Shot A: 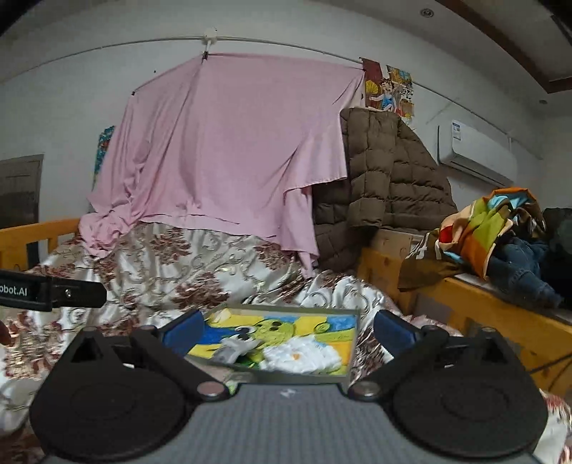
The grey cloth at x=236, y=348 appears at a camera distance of 0.44 m.
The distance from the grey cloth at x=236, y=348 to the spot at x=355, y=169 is 0.71 m.
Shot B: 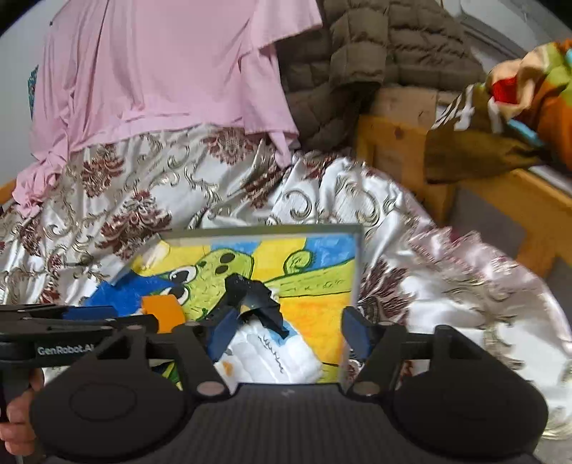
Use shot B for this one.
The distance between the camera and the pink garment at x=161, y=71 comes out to 0.70 m.
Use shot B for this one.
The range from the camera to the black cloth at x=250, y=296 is 0.21 m.
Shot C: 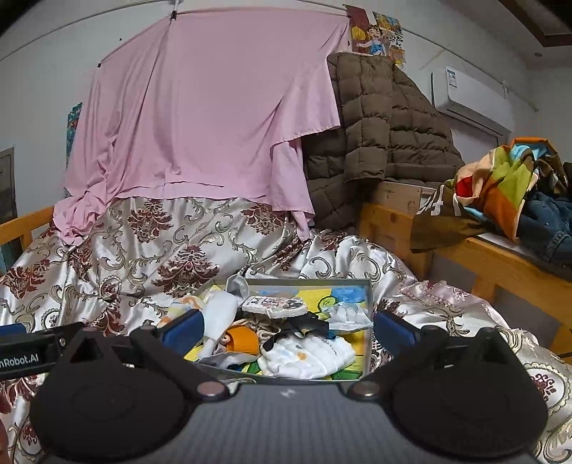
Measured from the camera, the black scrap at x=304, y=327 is 0.35 m away.
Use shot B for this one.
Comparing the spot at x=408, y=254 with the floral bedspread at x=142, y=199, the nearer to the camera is the spot at x=408, y=254.
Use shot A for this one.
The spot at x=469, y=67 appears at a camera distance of 1.43 m.
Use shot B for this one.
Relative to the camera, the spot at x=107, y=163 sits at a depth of 0.55 m.
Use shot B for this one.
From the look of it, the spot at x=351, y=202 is 0.38 m from the camera.
